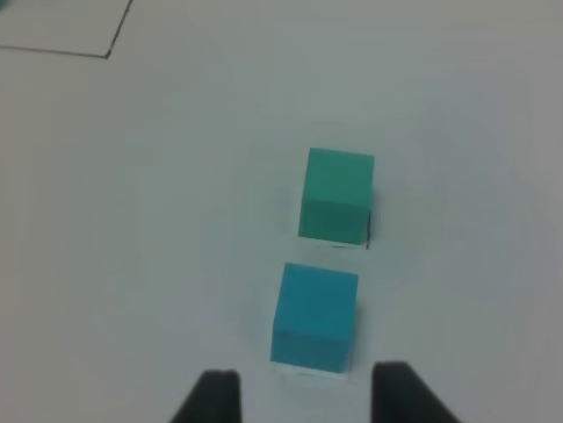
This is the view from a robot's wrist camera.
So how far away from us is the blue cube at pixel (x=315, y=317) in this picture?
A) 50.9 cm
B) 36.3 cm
B

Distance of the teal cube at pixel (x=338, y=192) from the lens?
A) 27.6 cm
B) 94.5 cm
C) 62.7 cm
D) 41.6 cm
D

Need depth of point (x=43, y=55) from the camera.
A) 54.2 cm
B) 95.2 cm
A

